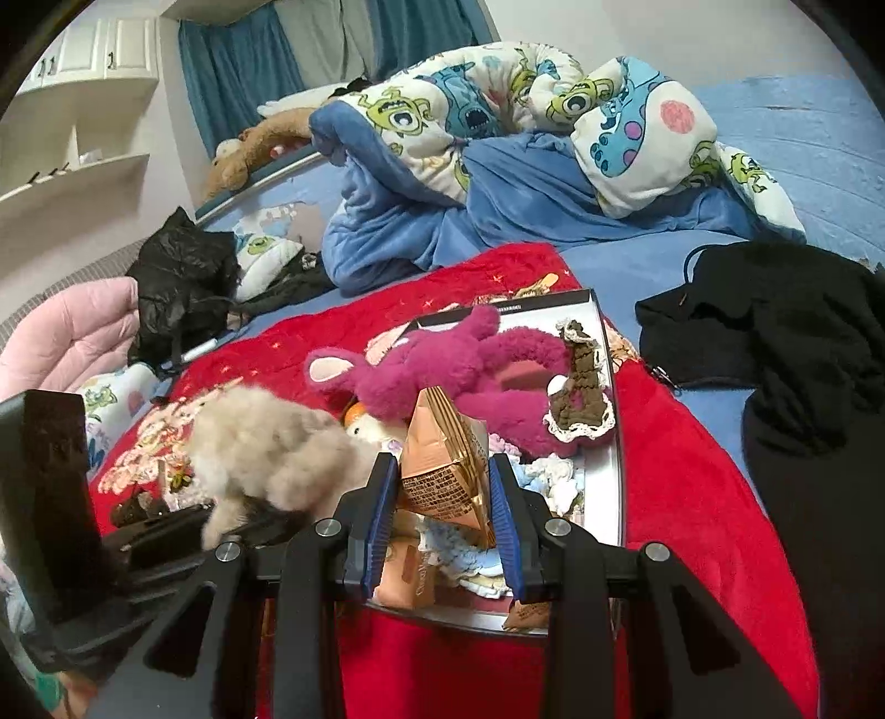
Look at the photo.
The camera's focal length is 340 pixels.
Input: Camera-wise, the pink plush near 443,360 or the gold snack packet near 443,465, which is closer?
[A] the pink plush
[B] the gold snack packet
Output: B
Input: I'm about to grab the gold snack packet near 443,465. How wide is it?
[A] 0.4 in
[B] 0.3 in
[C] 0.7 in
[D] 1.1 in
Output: D
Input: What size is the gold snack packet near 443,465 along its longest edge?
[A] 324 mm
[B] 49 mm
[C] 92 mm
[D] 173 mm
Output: B
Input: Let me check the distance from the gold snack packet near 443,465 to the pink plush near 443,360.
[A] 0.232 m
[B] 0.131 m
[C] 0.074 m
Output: B
